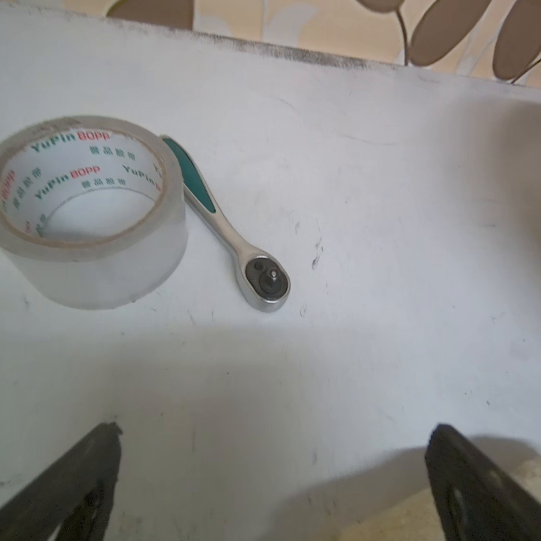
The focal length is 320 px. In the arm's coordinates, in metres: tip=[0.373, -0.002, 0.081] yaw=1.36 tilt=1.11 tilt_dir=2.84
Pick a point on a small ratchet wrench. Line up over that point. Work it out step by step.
Small ratchet wrench: pixel (262, 279)
Going straight down, the gripper lands at: (251, 462)
Gap right in the image ≈ 0.001 m
Gap up in the image ≈ 0.083 m
Image right, in the arm's axes = (cos(yaw), sin(yaw)) = (cos(1.36), sin(1.36)) = (0.209, 0.978)
Image up, in the arm's axes = (-sin(yaw), cos(yaw)) = (-0.978, 0.209)
Move = gap right × image right + gap up × image up = 0.001 × (0.209, 0.978) + 0.083 × (-0.978, 0.209) = (-0.081, 0.018) m
Target = tip + move = (0.373, -0.002) + (-0.081, 0.018) = (0.292, 0.016) m
Distance to move = √((-0.081)² + 0.018²) = 0.083 m
Lined up before the move (within 0.02 m)? 0.083 ≥ 0.02, so no
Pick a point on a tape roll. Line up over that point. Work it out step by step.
Tape roll: pixel (77, 189)
Going straight down, the gripper lands at: (251, 462)
Gap right in the image ≈ -0.121 m
Gap up in the image ≈ 0.142 m
Image right, in the arm's axes = (cos(yaw), sin(yaw)) = (cos(1.36), sin(1.36)) = (0.209, 0.978)
Image up, in the arm's axes = (-sin(yaw), cos(yaw)) = (-0.978, 0.209)
Move = gap right × image right + gap up × image up = -0.121 × (0.209, 0.978) + 0.142 × (-0.978, 0.209) = (-0.164, -0.089) m
Target = tip + move = (0.373, -0.002) + (-0.164, -0.089) = (0.209, -0.091) m
Distance to move = √((-0.164)² + (-0.089)²) = 0.187 m
Lined up before the move (within 0.02 m)? 0.187 ≥ 0.02, so no
